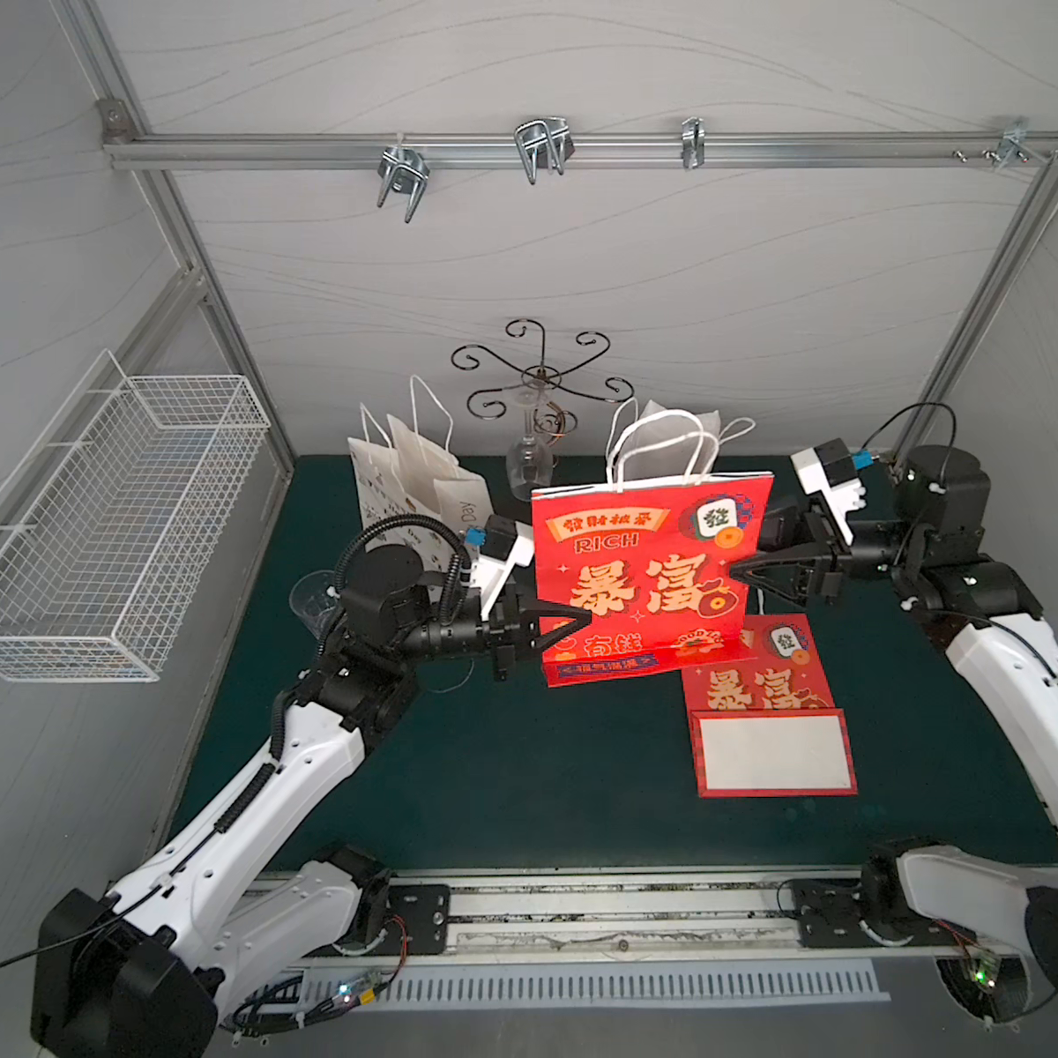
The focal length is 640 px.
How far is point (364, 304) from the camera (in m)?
1.005
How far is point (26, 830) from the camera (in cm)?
66.1
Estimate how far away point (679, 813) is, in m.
0.831
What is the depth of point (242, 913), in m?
0.537
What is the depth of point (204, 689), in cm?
99.1
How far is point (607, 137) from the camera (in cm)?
81.9
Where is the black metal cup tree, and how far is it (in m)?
(541, 383), 0.889 m
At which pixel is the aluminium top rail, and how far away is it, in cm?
(121, 150), 78.3 cm
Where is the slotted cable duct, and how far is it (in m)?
(483, 986), 0.713 m
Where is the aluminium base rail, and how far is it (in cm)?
(776, 918), 76.1 cm
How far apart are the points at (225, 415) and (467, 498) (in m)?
0.302
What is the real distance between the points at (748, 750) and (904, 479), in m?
0.459
